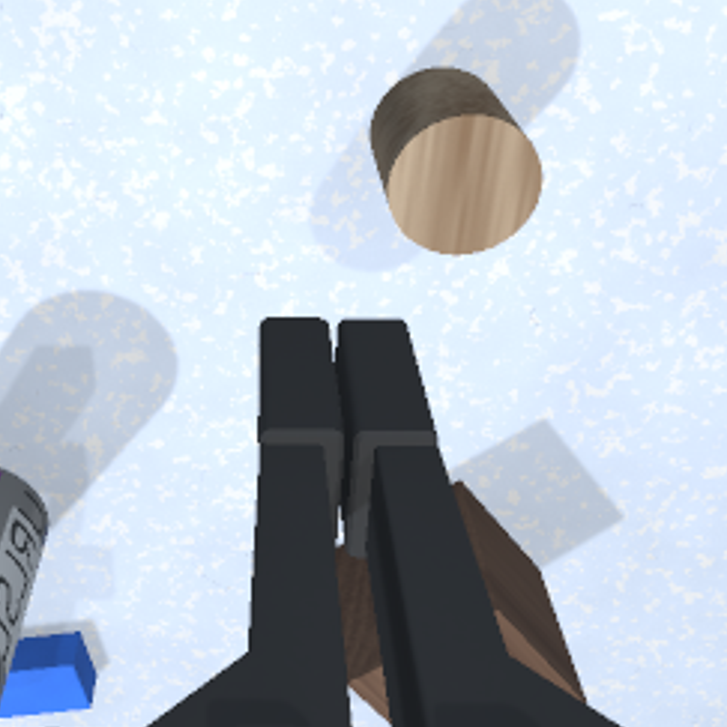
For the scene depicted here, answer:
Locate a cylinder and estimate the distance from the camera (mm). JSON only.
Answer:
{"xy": [453, 163], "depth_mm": 222}

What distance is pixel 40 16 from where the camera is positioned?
226mm

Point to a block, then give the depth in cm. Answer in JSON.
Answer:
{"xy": [49, 677], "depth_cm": 35.8}

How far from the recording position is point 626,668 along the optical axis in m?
0.406

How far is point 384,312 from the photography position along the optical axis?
0.294m

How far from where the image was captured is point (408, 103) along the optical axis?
0.767ft
